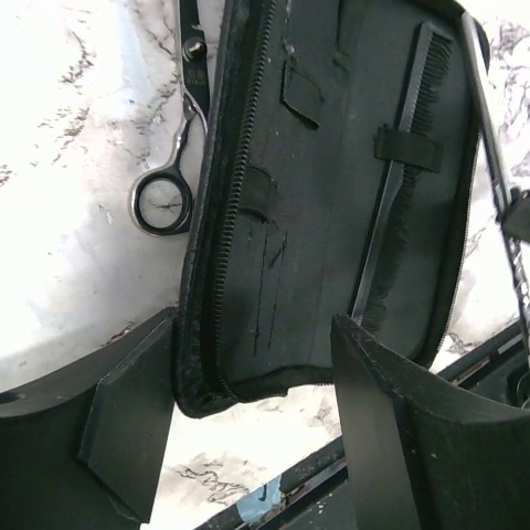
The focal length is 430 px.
<question>Would a 3.4 cm slot accommodate the strap seen at (400, 146) widthwise? True or false?</question>
<answer>true</answer>
<question>How far off is the plain scissors seen at (192, 38) from the strap seen at (400, 146)? Tell me briefly.</question>
<answer>Somewhere around 12 cm.</answer>
